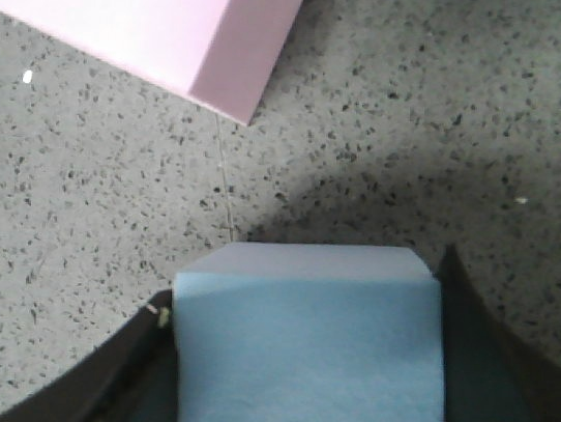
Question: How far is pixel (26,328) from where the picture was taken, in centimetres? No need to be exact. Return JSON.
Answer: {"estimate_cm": 19}

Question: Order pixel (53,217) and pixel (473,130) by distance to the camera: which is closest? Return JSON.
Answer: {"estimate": "pixel (473,130)"}

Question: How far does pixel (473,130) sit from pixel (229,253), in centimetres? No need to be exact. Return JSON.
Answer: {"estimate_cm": 9}

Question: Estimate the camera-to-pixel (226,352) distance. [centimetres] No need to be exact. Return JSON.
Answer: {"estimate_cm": 11}

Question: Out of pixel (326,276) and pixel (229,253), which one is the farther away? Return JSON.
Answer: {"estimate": "pixel (229,253)"}

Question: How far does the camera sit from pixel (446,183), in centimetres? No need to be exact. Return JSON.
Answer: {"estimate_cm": 16}

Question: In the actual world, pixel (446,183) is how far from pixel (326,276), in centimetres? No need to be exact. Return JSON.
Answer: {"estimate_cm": 7}

